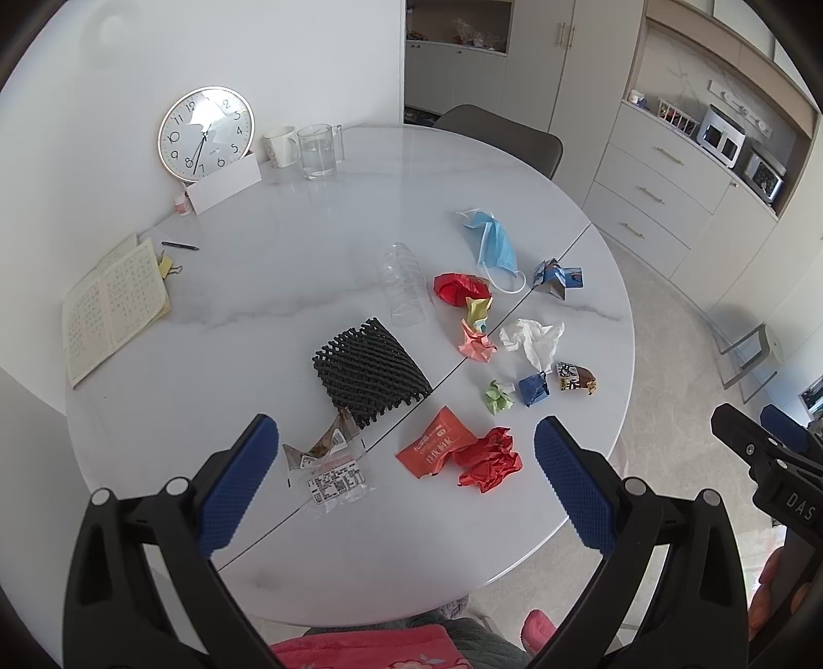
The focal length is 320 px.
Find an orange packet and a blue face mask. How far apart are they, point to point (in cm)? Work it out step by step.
Orange packet: at (447, 435), depth ≈ 33.5 cm
Blue face mask: at (495, 249), depth ≈ 49.1 cm
Offset across the image ≈ 27.1 cm
Depth offset = 49.1 - 33.5 = 15.6 cm
Distance = √(offset across the image² + depth offset²) = √(27.1² + 15.6²) = 31.3 cm
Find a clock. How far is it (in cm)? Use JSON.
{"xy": [207, 131], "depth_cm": 53.0}
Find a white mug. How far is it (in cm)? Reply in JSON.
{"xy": [281, 145], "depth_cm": 66.0}
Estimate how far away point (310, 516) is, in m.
0.298
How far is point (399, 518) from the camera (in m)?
0.302
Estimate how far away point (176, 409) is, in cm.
35.4
